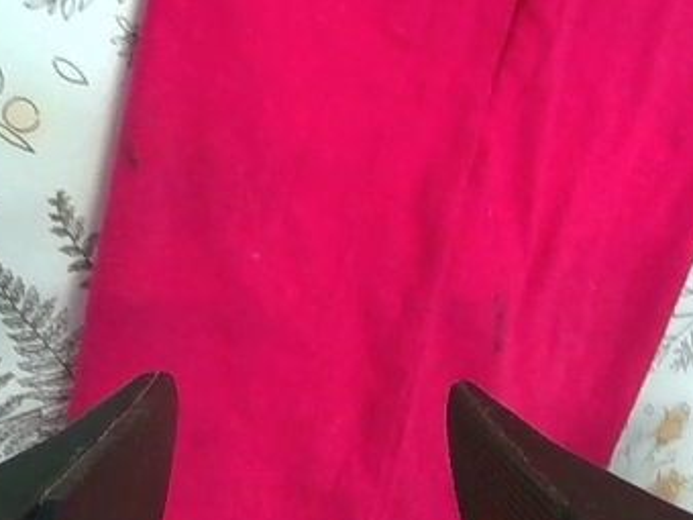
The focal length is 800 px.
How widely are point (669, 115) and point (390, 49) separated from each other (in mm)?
117

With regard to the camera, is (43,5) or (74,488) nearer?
(74,488)

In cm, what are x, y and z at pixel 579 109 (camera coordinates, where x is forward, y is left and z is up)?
(25.2, -7.2, 4.6)

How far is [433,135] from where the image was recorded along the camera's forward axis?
0.736ft

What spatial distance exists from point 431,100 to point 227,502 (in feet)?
0.41

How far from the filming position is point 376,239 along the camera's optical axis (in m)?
0.22

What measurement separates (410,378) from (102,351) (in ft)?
0.32

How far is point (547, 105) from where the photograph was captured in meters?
0.24

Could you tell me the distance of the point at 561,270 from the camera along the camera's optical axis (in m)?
0.27

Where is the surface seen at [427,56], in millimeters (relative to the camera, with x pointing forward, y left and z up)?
(217, -21, 54)

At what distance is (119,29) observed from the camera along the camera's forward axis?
177 millimetres

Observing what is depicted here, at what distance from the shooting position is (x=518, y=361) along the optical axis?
0.27 metres

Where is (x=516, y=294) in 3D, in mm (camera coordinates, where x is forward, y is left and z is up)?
(259, -54, -11)

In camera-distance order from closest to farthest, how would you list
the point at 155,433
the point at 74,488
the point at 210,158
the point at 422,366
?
1. the point at 74,488
2. the point at 155,433
3. the point at 210,158
4. the point at 422,366

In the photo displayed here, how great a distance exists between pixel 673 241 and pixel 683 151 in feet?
0.10

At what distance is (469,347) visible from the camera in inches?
10.00

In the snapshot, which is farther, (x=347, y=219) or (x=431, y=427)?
(x=431, y=427)

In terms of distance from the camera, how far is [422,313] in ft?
0.78

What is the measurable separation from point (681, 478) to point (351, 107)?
0.25 meters

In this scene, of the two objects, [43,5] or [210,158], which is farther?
[210,158]

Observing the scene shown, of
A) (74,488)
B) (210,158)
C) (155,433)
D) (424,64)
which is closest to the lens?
(74,488)

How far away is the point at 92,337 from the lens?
18.8 cm
